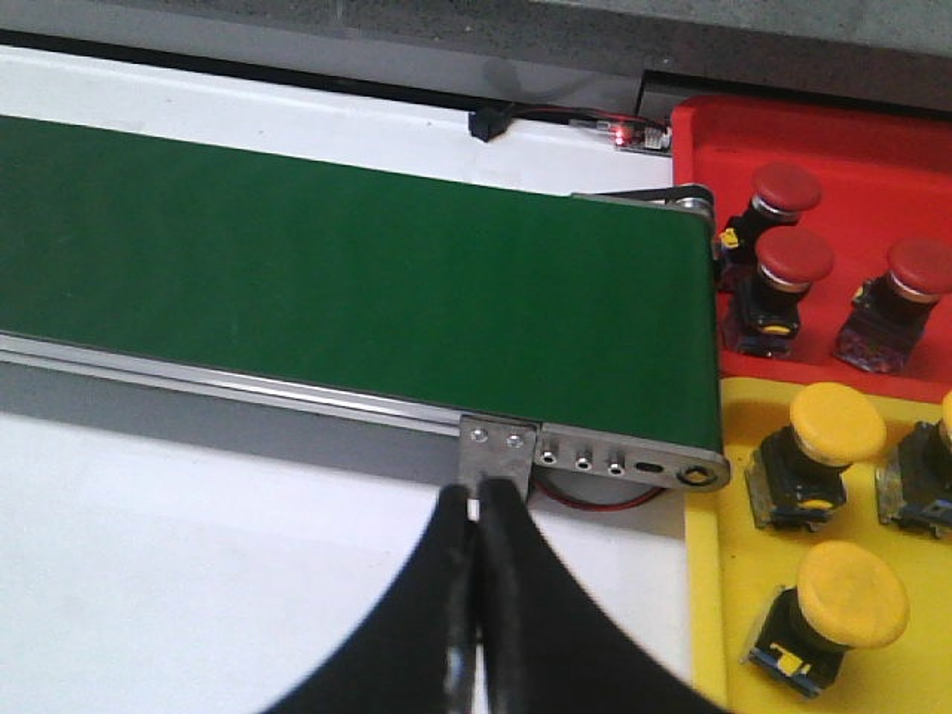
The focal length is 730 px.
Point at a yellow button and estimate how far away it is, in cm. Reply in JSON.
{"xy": [851, 595], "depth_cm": 25.7}
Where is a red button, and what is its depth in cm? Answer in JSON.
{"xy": [789, 186], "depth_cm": 40.1}
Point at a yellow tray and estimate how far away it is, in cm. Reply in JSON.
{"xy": [738, 564], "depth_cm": 34.0}
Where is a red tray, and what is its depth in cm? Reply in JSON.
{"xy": [881, 167], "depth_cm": 53.1}
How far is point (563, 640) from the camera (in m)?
0.071
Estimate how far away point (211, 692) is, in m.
0.302
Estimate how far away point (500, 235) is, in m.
0.379
